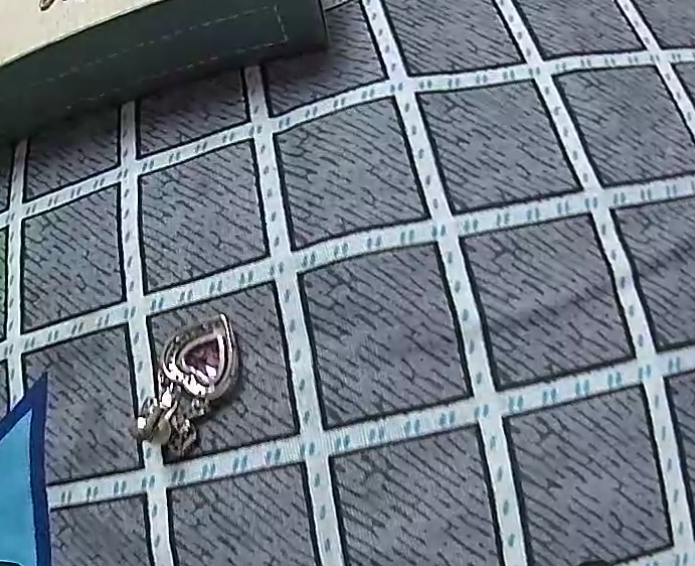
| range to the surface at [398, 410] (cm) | 13.1 |
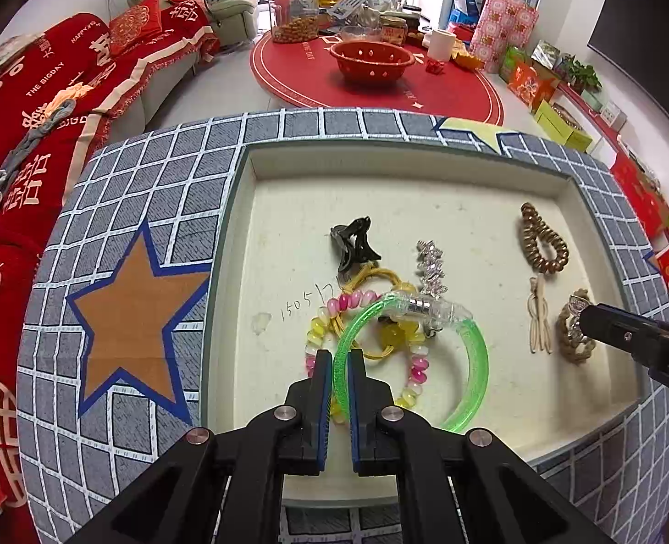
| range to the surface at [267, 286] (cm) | 16.5 |
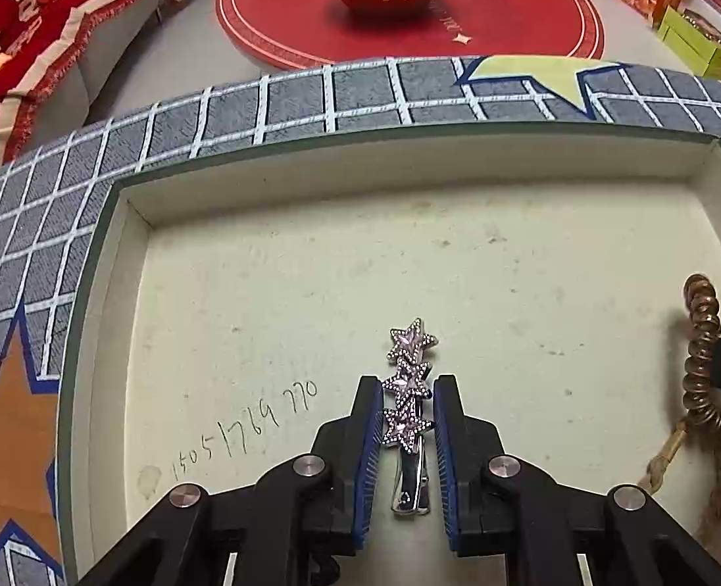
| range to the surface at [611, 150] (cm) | 14.4 |
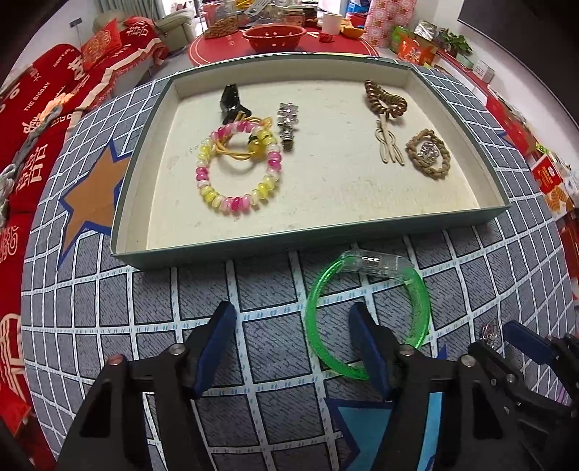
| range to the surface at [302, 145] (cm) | 15.9 |
